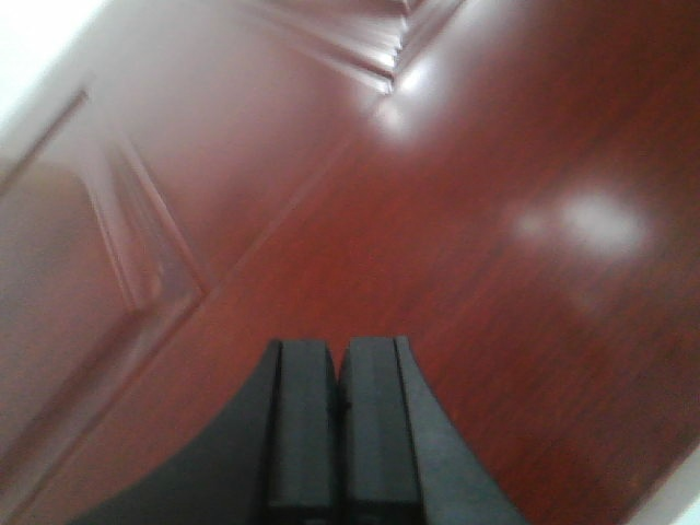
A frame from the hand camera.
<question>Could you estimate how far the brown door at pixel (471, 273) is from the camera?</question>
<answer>0.200 m</answer>
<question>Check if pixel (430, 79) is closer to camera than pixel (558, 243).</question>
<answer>nope</answer>
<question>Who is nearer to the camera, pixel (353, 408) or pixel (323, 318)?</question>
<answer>pixel (353, 408)</answer>
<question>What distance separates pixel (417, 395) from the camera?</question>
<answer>0.088 m</answer>
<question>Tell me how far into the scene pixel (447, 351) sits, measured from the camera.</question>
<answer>0.189 m</answer>
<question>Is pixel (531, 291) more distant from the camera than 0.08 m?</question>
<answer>yep</answer>
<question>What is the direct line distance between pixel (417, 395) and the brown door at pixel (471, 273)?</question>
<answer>0.118 m</answer>
